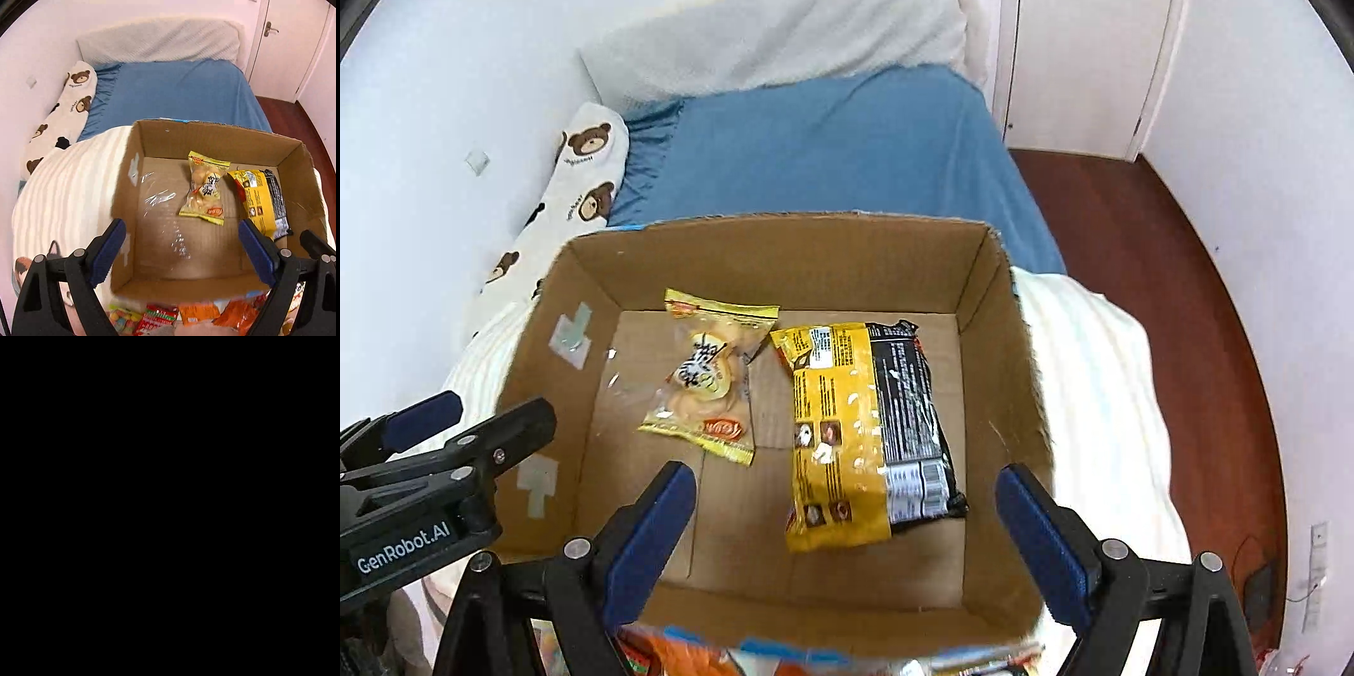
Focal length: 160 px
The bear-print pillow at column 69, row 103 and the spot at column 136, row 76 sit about 56.4 centimetres from each other.
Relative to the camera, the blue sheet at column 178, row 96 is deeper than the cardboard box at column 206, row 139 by 69.8 centimetres.
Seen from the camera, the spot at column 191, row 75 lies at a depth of 106.3 centimetres.
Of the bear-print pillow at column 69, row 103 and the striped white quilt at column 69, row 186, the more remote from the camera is the bear-print pillow.
